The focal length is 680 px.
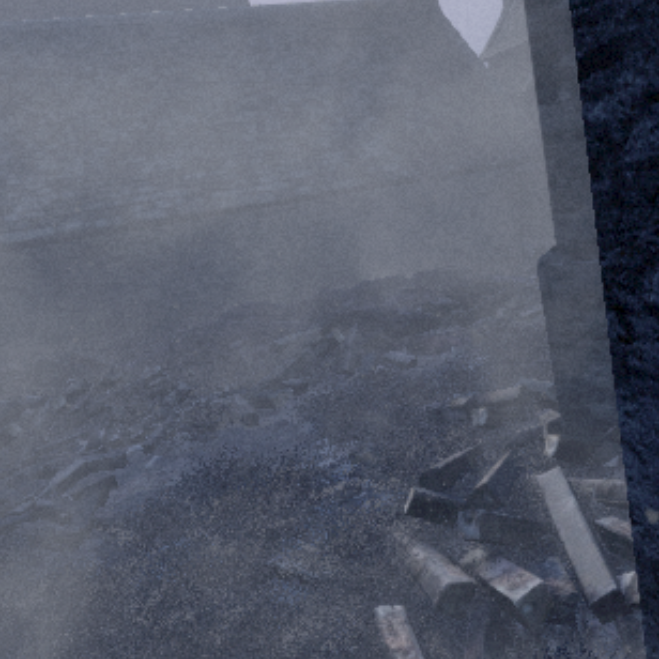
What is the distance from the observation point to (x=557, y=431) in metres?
6.32

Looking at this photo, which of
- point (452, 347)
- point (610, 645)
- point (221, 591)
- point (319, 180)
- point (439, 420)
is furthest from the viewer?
point (319, 180)

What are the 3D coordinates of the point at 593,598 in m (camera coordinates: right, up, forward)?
(1.74, -1.76, 4.29)

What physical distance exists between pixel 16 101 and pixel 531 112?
687 inches

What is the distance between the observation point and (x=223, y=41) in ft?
73.9

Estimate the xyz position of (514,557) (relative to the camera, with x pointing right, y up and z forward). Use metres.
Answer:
(1.44, -1.75, 5.15)

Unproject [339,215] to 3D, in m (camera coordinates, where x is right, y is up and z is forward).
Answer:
(0.39, 3.16, 19.01)

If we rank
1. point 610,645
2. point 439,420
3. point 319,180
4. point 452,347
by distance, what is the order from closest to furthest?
1. point 610,645
2. point 439,420
3. point 452,347
4. point 319,180

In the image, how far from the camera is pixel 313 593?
5733 mm

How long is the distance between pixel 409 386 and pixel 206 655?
4.91m

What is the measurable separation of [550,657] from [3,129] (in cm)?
1980

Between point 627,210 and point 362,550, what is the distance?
4.22 meters

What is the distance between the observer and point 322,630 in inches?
197

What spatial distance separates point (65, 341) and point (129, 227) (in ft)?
10.3

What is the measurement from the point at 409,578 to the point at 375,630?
0.43 m

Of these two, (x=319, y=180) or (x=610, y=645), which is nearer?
(x=610, y=645)

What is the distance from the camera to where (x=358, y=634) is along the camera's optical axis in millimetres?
4718

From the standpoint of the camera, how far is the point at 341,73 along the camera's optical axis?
21.7 meters

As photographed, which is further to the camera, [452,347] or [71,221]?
[71,221]

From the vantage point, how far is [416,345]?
39.8ft

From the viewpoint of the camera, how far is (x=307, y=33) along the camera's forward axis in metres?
23.0

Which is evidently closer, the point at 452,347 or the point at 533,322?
the point at 452,347

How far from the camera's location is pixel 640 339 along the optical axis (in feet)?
6.63
